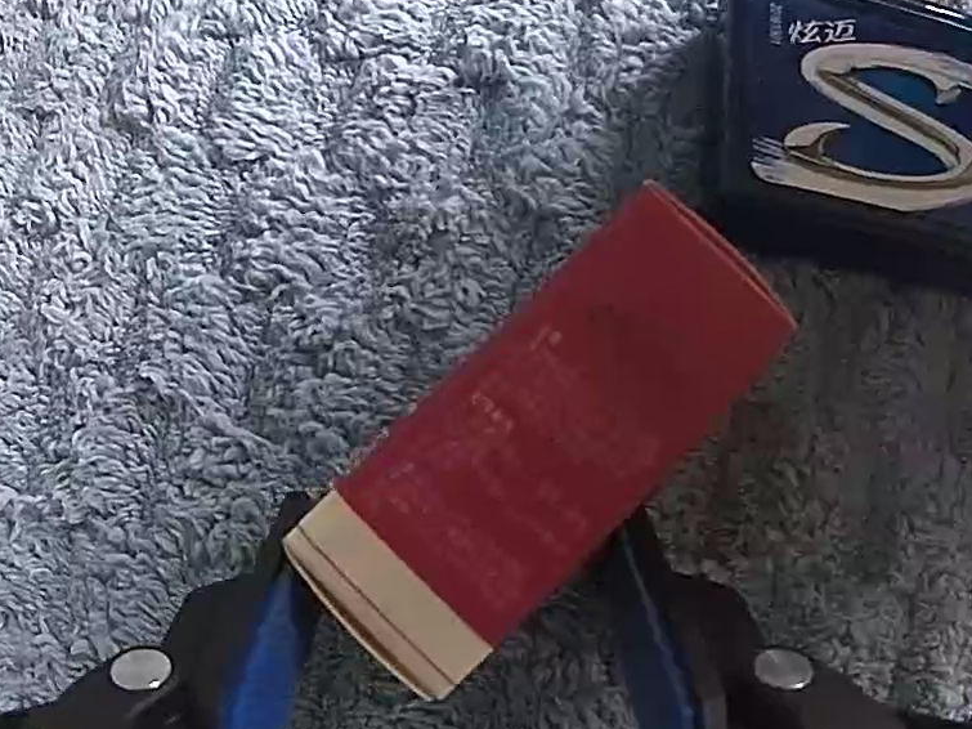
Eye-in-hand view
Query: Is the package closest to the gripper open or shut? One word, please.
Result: Shut
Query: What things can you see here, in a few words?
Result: Red and cream box, dark blue package, fluffy grey fabric, gripper jaws
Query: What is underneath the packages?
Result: A fluffy grey fabric surface is underneath them.
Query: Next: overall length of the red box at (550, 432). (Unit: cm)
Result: approx. 6.8 centimetres
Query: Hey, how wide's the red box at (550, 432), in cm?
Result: approx. 2.8 centimetres
